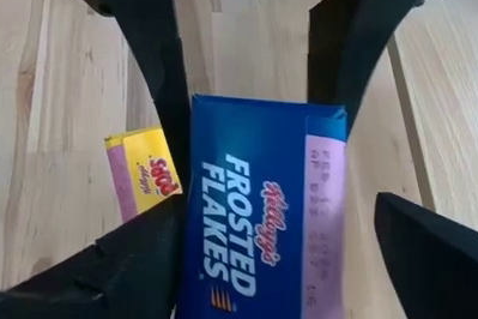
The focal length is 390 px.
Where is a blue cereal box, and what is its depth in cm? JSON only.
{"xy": [261, 293], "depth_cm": 8.6}
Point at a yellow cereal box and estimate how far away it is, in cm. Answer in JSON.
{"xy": [144, 175], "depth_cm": 23.6}
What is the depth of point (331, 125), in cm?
9.8
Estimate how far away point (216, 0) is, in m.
0.45
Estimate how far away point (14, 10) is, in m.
0.40
